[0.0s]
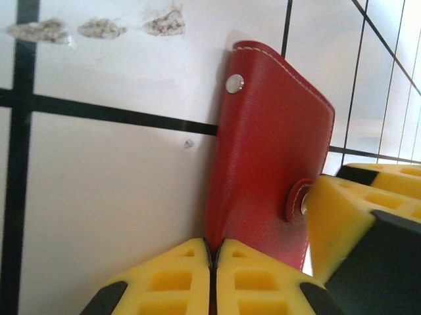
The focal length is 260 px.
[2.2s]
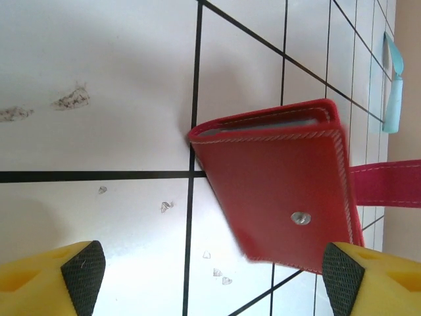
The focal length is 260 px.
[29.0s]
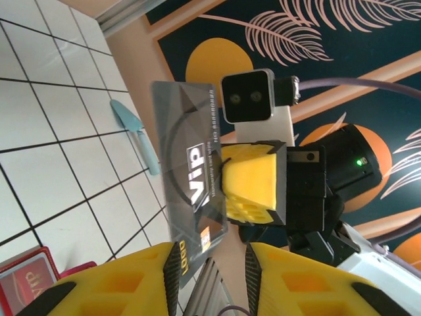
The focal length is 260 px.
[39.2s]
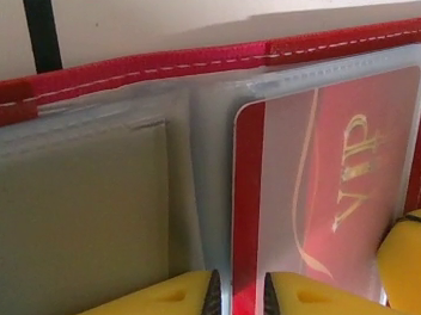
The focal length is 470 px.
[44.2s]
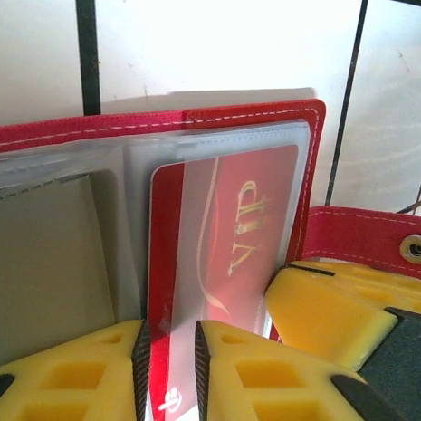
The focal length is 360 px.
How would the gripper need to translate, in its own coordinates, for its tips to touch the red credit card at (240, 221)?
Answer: I'd say 0.019 m right, 0.024 m up and 0.019 m forward.
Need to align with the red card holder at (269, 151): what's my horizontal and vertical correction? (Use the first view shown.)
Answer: Slide 0.022 m right and 0.031 m up.
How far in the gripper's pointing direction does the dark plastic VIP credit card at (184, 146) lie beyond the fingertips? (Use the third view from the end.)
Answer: Roughly 0.031 m.
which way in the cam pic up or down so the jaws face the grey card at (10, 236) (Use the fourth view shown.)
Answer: It's up.
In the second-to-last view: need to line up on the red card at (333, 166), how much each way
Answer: 0.020 m right and 0.018 m up.
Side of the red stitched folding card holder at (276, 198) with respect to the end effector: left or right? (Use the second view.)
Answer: Confirmed: right.
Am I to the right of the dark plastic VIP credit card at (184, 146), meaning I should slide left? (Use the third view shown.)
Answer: yes
